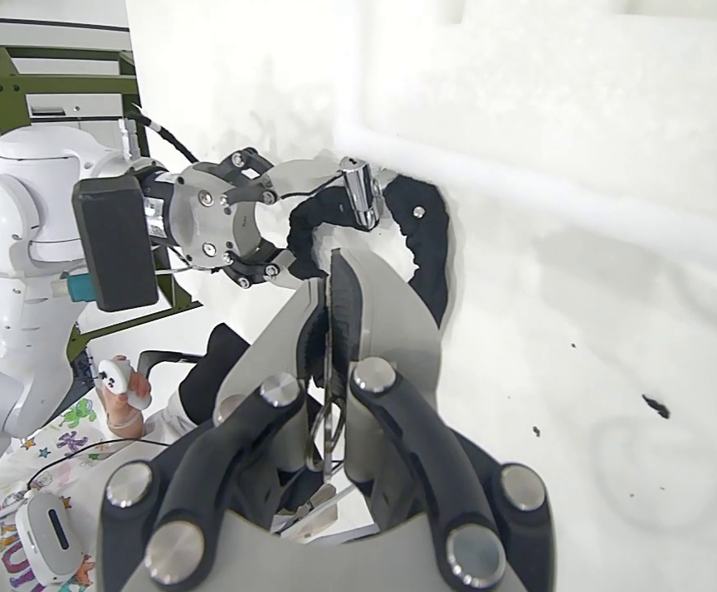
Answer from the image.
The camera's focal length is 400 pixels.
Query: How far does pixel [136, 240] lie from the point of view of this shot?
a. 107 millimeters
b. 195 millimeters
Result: b
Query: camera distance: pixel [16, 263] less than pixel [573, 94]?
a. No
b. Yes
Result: a
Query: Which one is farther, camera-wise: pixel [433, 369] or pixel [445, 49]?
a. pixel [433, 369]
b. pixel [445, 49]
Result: b
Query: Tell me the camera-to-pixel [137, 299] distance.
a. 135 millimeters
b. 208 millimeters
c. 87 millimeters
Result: b
